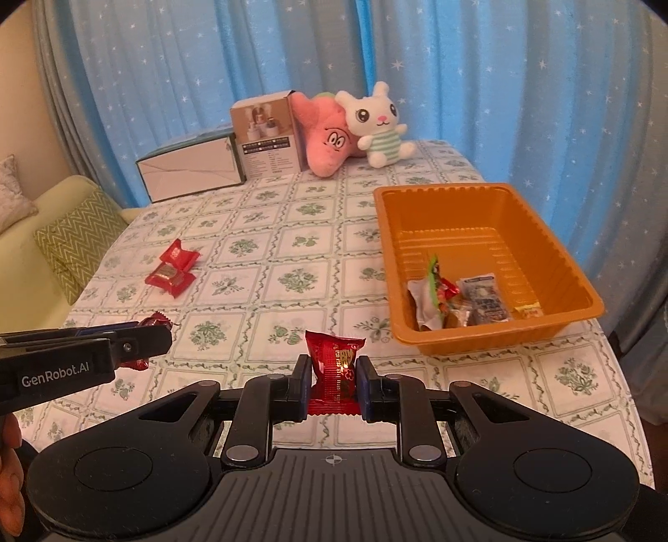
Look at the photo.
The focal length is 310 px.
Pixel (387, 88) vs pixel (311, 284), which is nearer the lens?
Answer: pixel (311, 284)
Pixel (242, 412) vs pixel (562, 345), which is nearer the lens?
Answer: pixel (242, 412)
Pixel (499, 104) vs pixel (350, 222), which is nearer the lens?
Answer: pixel (350, 222)
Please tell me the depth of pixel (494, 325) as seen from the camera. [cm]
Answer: 23.5 centimeters
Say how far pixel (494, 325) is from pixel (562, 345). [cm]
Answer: 12.6 centimeters
